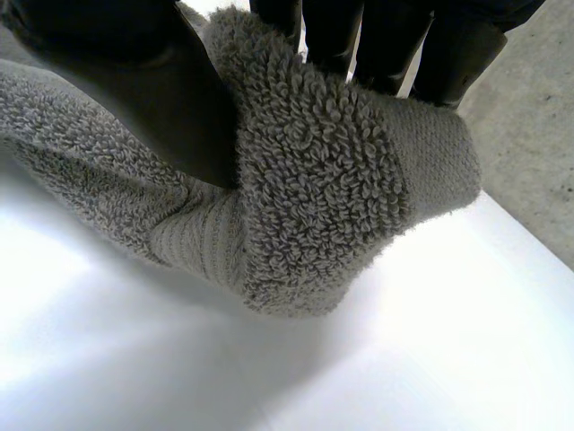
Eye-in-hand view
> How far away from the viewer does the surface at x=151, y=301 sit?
0.235 metres
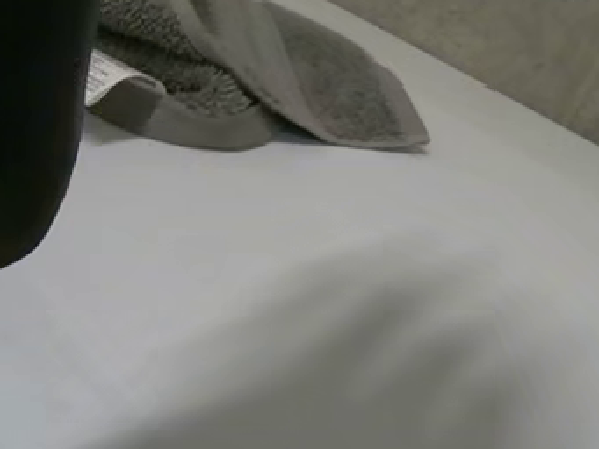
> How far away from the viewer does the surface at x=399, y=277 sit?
0.350 metres
